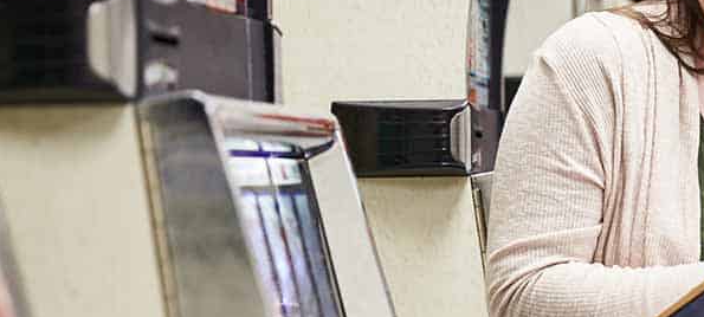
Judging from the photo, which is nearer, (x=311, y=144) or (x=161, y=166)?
(x=161, y=166)

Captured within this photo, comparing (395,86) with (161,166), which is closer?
(161,166)

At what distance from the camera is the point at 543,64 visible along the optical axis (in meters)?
1.90

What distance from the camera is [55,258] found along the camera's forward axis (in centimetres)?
126

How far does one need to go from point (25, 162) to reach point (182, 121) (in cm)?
12

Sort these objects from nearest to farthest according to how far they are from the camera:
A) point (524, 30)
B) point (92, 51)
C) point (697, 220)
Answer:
point (92, 51) < point (697, 220) < point (524, 30)

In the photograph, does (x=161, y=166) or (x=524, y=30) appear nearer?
(x=161, y=166)

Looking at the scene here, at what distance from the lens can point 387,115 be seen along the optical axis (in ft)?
8.05

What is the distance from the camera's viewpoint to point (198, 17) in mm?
1403

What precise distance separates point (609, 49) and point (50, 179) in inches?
33.1

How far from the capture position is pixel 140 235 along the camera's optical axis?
1278 millimetres

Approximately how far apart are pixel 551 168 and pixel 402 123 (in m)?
0.63

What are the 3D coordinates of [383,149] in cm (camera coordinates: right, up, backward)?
(5, 1, -248)

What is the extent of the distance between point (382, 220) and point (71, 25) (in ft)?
4.54

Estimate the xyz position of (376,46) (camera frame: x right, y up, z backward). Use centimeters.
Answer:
(4, 17, -248)

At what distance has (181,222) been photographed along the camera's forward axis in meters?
1.28

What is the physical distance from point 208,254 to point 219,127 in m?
0.10

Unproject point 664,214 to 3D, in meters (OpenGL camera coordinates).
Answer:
(0.36, -0.06, -1.88)

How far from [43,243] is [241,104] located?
0.22 metres

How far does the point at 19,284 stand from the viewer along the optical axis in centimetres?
93

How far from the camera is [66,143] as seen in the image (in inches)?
49.3

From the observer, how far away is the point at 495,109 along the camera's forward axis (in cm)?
317

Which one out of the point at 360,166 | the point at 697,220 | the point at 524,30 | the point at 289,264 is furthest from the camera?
the point at 524,30
